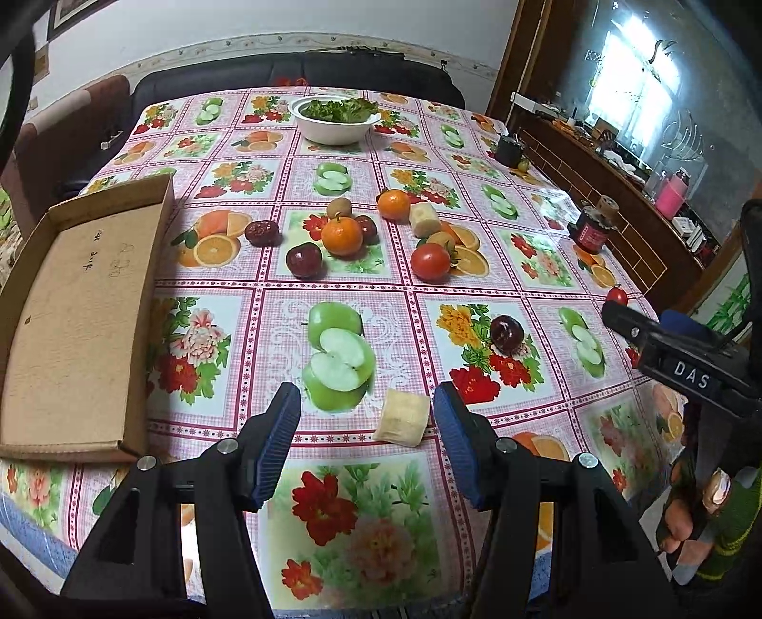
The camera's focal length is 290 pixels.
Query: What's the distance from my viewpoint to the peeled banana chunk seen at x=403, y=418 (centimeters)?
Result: 14.9 centimeters.
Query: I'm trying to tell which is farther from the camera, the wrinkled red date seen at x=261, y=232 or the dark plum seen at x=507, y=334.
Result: The wrinkled red date.
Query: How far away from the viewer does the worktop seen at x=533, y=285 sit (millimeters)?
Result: 280 millimeters.
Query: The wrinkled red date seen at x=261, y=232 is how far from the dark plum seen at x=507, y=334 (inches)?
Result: 8.7 inches.
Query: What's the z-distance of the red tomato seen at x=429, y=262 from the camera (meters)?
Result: 0.239 meters.
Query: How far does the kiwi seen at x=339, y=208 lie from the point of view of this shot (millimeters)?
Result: 274 millimeters.
